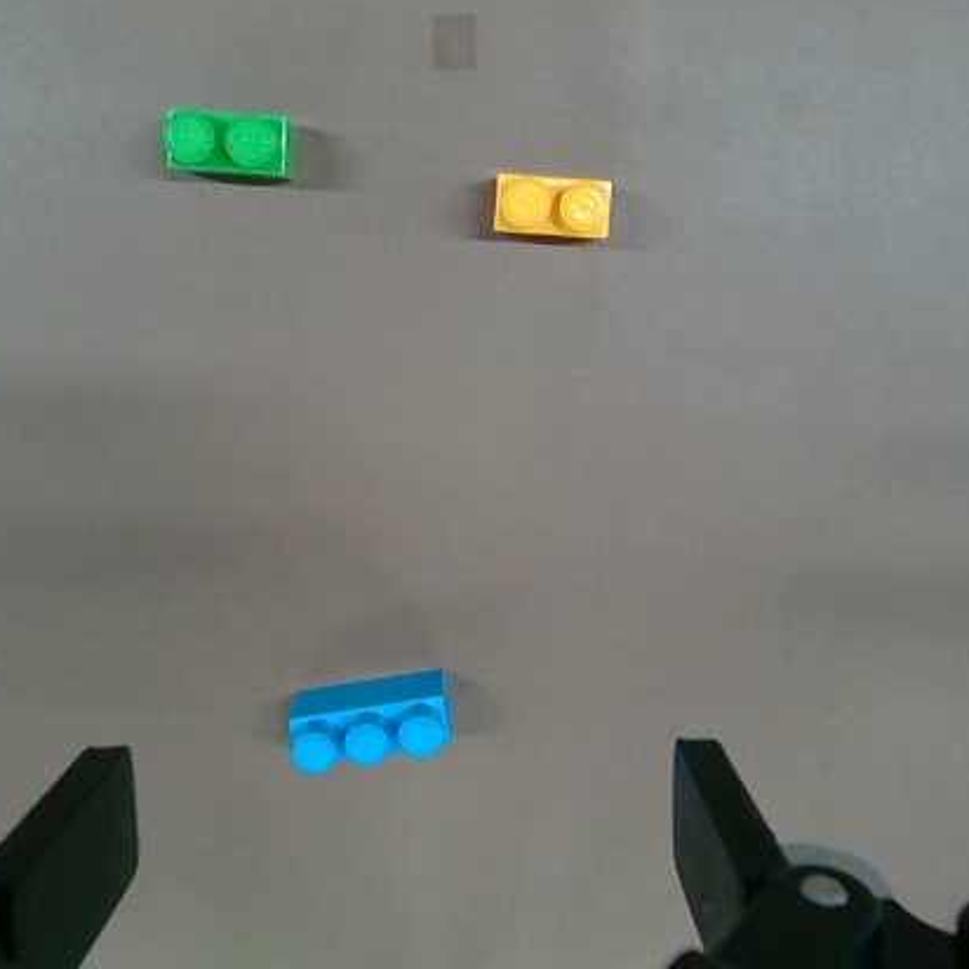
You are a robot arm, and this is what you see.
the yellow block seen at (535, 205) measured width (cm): 3
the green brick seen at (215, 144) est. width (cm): 3
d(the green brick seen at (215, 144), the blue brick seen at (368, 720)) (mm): 340
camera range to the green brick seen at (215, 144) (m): 0.48
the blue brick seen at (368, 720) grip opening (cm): 5
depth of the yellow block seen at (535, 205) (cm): 49
